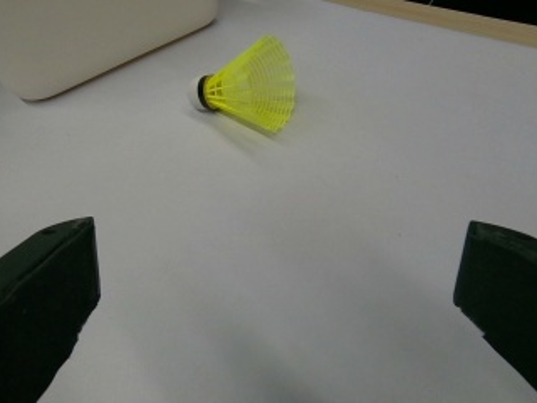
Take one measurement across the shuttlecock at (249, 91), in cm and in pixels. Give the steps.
Actual span ~ 6.0 cm
Edges: (230, 61), (276, 131)
Span in the image = sqrt((276 - 230)**2 + (131 - 61)**2) = 84 px
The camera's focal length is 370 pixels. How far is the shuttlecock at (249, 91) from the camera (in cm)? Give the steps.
Distance from the camera = focal length * actual span / span in the image = 370 * 6.0 / 84 = 26.4 cm
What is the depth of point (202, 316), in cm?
17.7
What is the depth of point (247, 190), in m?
0.230
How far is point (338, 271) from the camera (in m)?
0.183
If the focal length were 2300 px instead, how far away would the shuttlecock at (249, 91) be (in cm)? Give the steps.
Distance from the camera = focal length * actual span / span in the image = 2300 * 6.0 / 84 = 164.3 cm
